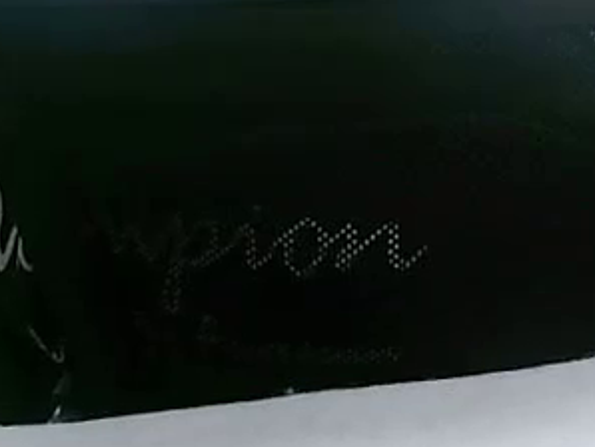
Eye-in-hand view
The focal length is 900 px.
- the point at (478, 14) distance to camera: 17 inches
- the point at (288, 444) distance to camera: 14 inches
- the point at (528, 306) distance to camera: 22 inches
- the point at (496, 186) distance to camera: 20 inches
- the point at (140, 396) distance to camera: 25 inches
